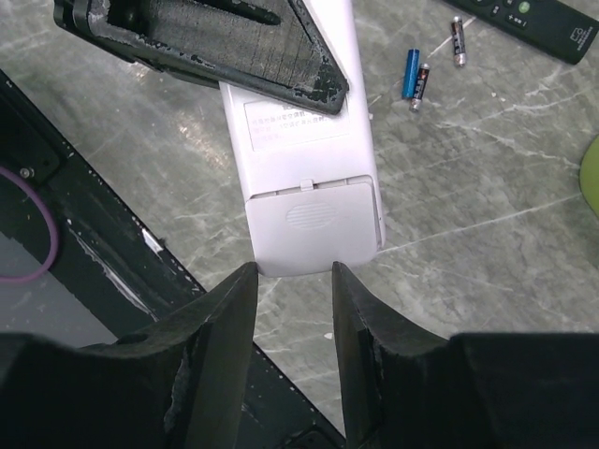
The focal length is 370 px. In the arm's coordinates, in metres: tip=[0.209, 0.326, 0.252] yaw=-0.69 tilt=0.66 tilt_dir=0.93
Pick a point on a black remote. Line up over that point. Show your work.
Black remote: pixel (533, 19)
Spot straight below the gripper: (293, 267)
Gap right in the picture ≈ 0.199 m
Gap up in the picture ≈ 0.159 m
Picture right, in the arm's axes = (cos(yaw), sin(yaw)) = (cos(-0.69), sin(-0.69)) = (0.771, -0.637)
Picture up, in the arm's axes = (-sin(yaw), cos(yaw)) = (0.637, 0.771)
Move = gap right × picture right + gap up × picture up = 0.199 × (0.771, -0.637) + 0.159 × (0.637, 0.771) = (0.255, -0.004) m
Target = tip + move = (0.209, 0.326) + (0.255, -0.004) = (0.464, 0.322) m
Length of the move = √(0.255² + (-0.004)²) = 0.255 m
Lined up before the move (within 0.02 m)? 0.255 ≥ 0.02, so no
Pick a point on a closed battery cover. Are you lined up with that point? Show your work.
Closed battery cover: pixel (317, 218)
Spot straight below the gripper: (293, 267)
Gap right in the picture ≈ 0.010 m
Gap up in the picture ≈ 0.021 m
Picture right, in the arm's axes = (cos(yaw), sin(yaw)) = (cos(-0.69), sin(-0.69)) = (0.771, -0.637)
Picture up, in the arm's axes = (-sin(yaw), cos(yaw)) = (0.637, 0.771)
Move = gap right × picture right + gap up × picture up = 0.010 × (0.771, -0.637) + 0.021 × (0.637, 0.771) = (0.021, 0.010) m
Target = tip + move = (0.209, 0.326) + (0.021, 0.010) = (0.230, 0.336) m
Length of the move = √(0.021² + 0.010²) = 0.023 m
Lined up (within 0.02 m)? 0.023 ≥ 0.02, so no
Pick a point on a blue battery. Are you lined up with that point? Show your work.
Blue battery: pixel (412, 74)
Spot straight below the gripper: (293, 267)
Gap right in the picture ≈ 0.094 m
Gap up in the picture ≈ 0.112 m
Picture right, in the arm's axes = (cos(yaw), sin(yaw)) = (cos(-0.69), sin(-0.69)) = (0.771, -0.637)
Picture up, in the arm's axes = (-sin(yaw), cos(yaw)) = (0.637, 0.771)
Move = gap right × picture right + gap up × picture up = 0.094 × (0.771, -0.637) + 0.112 × (0.637, 0.771) = (0.144, 0.026) m
Target = tip + move = (0.209, 0.326) + (0.144, 0.026) = (0.353, 0.352) m
Length of the move = √(0.144² + 0.026²) = 0.146 m
Lined up (within 0.02 m)? 0.146 ≥ 0.02, so no
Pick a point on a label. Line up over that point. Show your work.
Label: pixel (291, 123)
Spot straight below the gripper: (293, 267)
Gap right in the picture ≈ 0.000 m
Gap up in the picture ≈ 0.057 m
Picture right, in the arm's axes = (cos(yaw), sin(yaw)) = (cos(-0.69), sin(-0.69)) = (0.771, -0.637)
Picture up, in the arm's axes = (-sin(yaw), cos(yaw)) = (0.637, 0.771)
Move = gap right × picture right + gap up × picture up = 0.000 × (0.771, -0.637) + 0.057 × (0.637, 0.771) = (0.036, 0.044) m
Target = tip + move = (0.209, 0.326) + (0.036, 0.044) = (0.245, 0.370) m
Length of the move = √(0.036² + 0.044²) = 0.057 m
Lined up before the move (within 0.02 m)? 0.057 ≥ 0.02, so no
